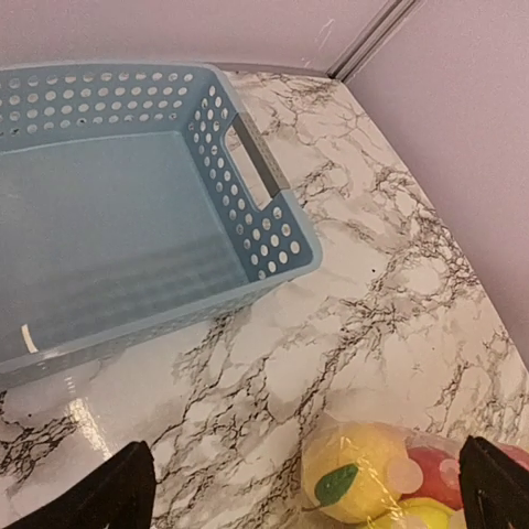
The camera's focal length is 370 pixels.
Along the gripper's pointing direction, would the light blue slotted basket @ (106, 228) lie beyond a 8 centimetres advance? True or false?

true

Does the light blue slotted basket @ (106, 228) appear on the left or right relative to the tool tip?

My answer: left.

